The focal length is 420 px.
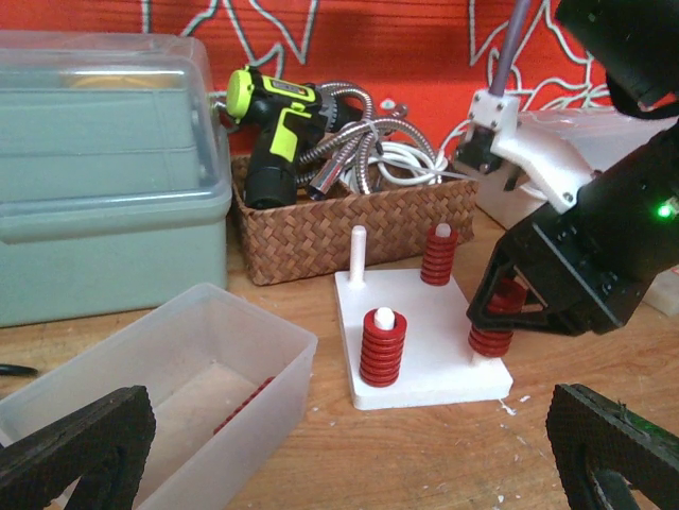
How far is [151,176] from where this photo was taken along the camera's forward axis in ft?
1.06

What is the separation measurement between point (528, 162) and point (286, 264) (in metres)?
0.26

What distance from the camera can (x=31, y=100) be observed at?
0.910ft

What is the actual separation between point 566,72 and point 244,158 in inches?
19.34

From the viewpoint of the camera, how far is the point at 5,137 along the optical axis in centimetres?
28.2

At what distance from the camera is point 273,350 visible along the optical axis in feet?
0.93

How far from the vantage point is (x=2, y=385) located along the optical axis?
0.30 meters

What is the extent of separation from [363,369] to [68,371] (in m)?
0.18

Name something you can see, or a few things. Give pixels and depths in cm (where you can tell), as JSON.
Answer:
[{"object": "yellow drill", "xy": [270, 139], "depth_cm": 42.0}, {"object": "red spring", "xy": [255, 394]}, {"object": "grey-green lidded box", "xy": [105, 181], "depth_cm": 31.5}, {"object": "wicker basket", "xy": [317, 227], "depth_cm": 40.5}, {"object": "clear plastic bin", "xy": [243, 328]}]

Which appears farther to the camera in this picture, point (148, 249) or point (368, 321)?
point (148, 249)

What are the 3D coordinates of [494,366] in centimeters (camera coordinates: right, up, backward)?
(11.6, -8.2, -32.2)

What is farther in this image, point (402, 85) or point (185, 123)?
point (402, 85)

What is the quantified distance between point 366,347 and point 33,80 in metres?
0.29

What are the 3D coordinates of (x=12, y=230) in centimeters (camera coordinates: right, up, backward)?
(-24.4, 2.2, -29.8)

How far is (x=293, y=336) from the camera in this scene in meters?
0.27

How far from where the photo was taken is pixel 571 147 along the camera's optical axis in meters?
0.23

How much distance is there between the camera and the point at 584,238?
20.4 cm
